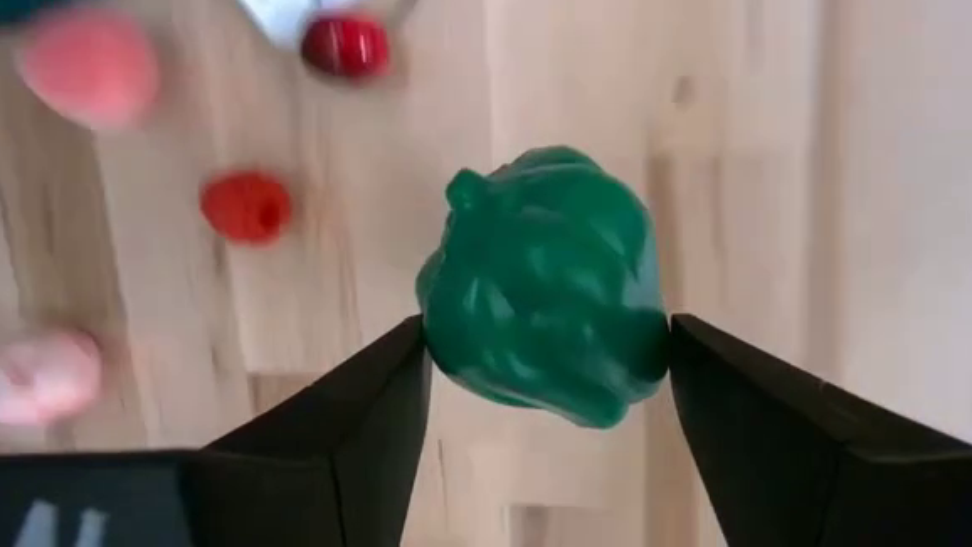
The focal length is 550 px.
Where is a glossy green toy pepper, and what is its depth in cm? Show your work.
Location: (537, 283)
Edges: (425, 311), (656, 275)
Span in pixels = sqrt((656 - 425)^2 + (311 - 275)^2) = 234 px
Actual span ≈ 4.1 cm
Distance from the camera = focal length * actual span / span in pixels = 550 * 4.1 / 234 = 9.6 cm
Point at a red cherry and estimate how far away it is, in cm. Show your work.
Location: (347, 41)
Edges: (304, 38), (389, 54)
Span in pixels = sqrt((389 - 304)^2 + (54 - 38)^2) = 86 px
Actual span ≈ 2.3 cm
Distance from the camera = focal length * actual span / span in pixels = 550 * 2.3 / 86 = 14.7 cm
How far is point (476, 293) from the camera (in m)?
0.09
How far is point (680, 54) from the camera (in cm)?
14.8
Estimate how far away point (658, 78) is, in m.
0.15
